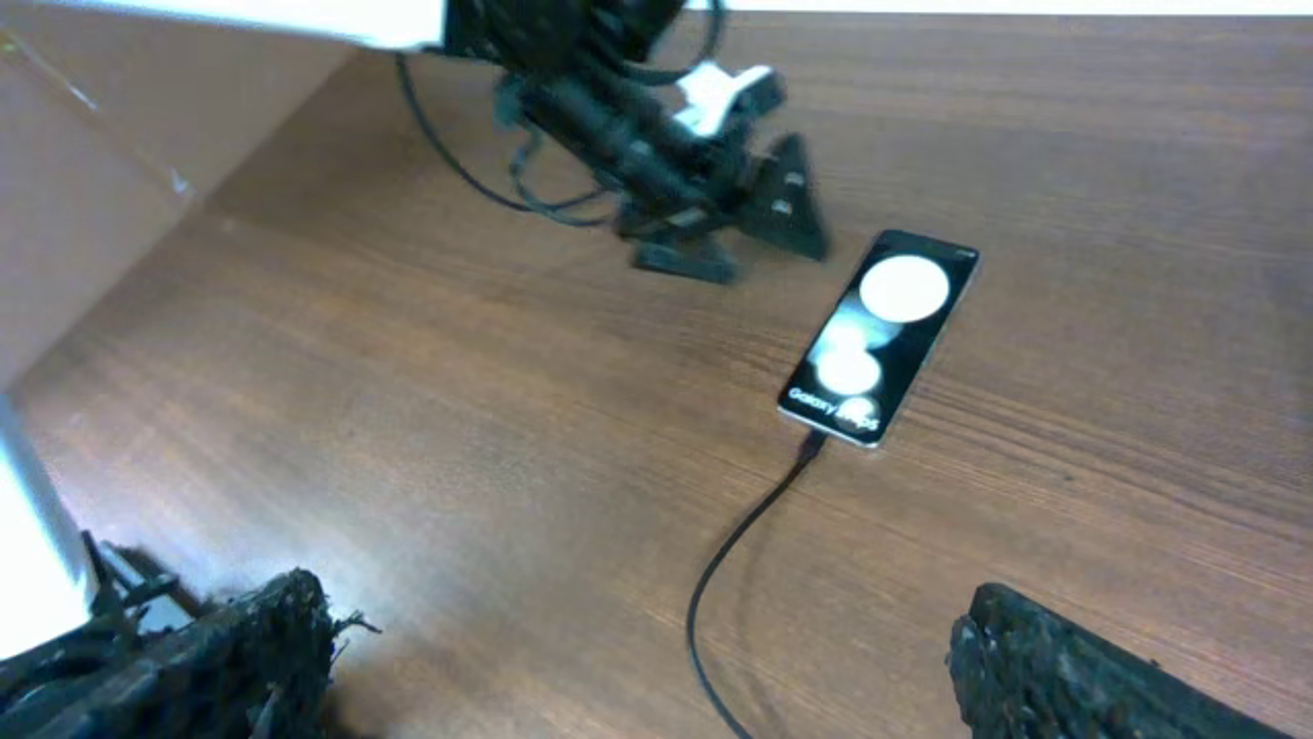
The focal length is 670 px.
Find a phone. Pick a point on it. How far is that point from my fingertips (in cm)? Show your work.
Where the fingertips would meet: pixel (649, 611), depth ≈ 9.5 cm
Phone: pixel (868, 352), depth ≈ 43.9 cm
Forward = object depth − fingertip depth = 43.9 − 9.5 = 34.4 cm
Right of the fingertips ≈ 14.4 cm
Down from the fingertips ≈ -4.5 cm
Total distance = √(forward² + right² + down²) = √(34.4² + 14.4² + (-4.5)²) = 37.6 cm
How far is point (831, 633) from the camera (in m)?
0.355
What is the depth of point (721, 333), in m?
0.487
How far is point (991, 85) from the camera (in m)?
0.548
